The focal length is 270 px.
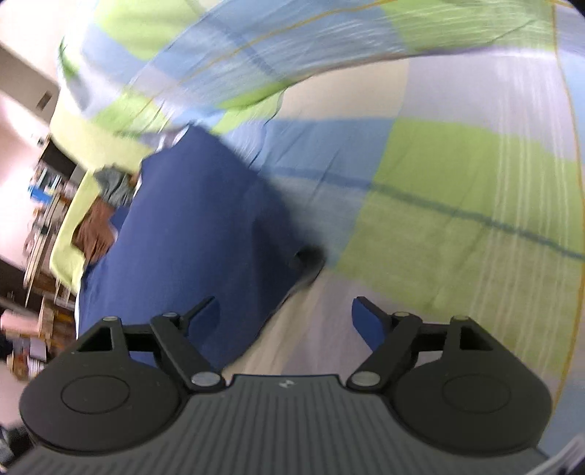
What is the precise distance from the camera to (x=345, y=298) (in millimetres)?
153

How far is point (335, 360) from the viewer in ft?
0.47

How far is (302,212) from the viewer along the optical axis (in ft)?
0.64

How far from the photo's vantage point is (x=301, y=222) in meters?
0.19

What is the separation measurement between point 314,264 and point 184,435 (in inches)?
5.52

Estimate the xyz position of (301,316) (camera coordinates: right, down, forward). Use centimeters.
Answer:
(0.4, 4.5, 16.6)

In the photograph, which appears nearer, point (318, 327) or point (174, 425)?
point (174, 425)

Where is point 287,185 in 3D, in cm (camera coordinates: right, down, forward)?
(-0.6, -4.8, 21.7)

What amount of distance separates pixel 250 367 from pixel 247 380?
128mm

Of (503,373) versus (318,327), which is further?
(318,327)

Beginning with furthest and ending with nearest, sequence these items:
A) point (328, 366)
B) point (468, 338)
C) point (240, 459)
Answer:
point (328, 366) > point (468, 338) > point (240, 459)

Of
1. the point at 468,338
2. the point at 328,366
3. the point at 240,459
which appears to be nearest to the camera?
the point at 240,459

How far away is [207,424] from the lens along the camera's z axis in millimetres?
43

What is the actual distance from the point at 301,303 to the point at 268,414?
0.12m

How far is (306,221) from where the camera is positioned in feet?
0.63

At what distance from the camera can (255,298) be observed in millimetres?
180

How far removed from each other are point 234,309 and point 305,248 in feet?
0.21

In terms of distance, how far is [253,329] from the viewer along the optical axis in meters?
0.18

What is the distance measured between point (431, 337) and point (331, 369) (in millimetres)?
76

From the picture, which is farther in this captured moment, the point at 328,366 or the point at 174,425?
the point at 328,366

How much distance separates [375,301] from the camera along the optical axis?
142 mm

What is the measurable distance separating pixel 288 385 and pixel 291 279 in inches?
4.75

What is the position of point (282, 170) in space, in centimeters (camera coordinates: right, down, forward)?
(-1.0, -6.4, 22.8)
